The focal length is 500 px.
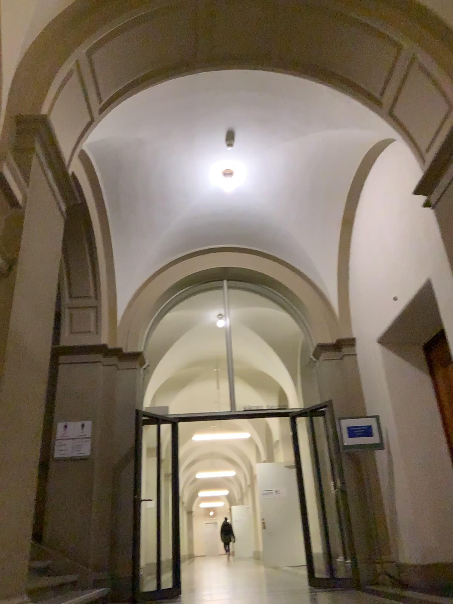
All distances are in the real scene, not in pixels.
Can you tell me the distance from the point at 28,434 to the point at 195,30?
3493 mm

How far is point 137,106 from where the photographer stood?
4816 mm

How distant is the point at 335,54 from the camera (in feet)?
14.1

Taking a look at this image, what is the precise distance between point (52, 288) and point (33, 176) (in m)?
0.73

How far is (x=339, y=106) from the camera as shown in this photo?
4.93 m

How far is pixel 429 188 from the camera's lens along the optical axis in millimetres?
3975

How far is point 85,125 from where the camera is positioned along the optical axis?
4.07 metres

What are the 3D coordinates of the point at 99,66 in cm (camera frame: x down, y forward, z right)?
(-180, 394, -99)

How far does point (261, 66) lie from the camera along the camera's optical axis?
4531mm

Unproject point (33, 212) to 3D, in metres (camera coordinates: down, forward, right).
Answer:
(-0.51, 3.06, -1.17)

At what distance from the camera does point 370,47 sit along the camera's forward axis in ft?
13.3

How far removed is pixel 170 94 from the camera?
4883 mm

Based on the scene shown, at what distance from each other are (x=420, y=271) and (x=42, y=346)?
3.53 metres

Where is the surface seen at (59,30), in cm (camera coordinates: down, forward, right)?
(-187, 355, -117)

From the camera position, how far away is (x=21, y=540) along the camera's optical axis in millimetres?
2570

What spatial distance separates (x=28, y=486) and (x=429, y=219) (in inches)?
156
